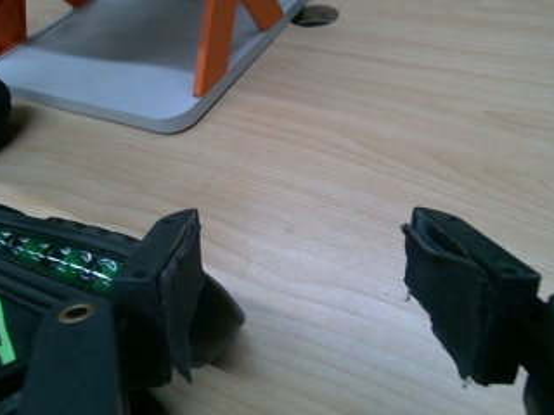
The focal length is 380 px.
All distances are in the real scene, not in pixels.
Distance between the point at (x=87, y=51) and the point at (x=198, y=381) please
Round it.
around 32 cm

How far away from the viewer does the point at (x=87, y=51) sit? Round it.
around 35 cm

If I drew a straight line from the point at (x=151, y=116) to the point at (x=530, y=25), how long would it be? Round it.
around 32 cm

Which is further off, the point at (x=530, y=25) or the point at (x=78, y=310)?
the point at (x=530, y=25)

